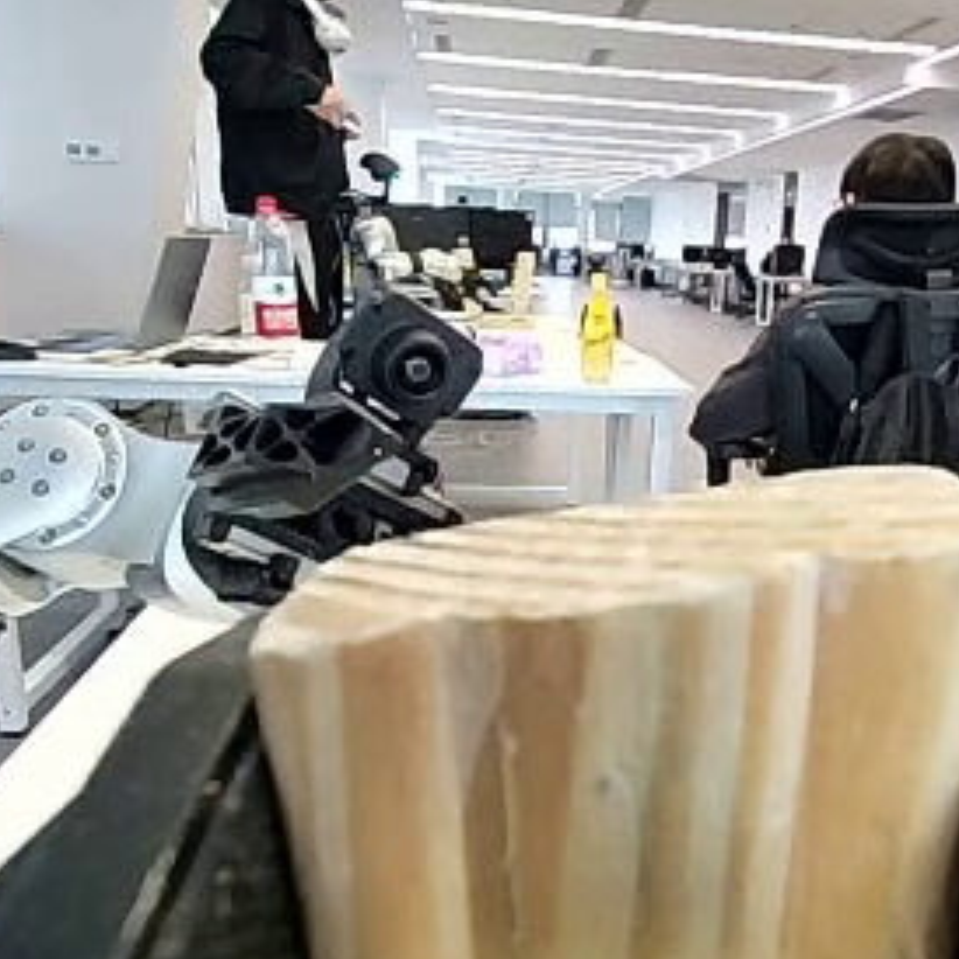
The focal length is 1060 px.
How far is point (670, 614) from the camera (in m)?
0.06
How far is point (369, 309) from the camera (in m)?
0.41
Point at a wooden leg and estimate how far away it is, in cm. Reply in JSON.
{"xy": [624, 764], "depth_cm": 6.3}
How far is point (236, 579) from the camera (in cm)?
38.5
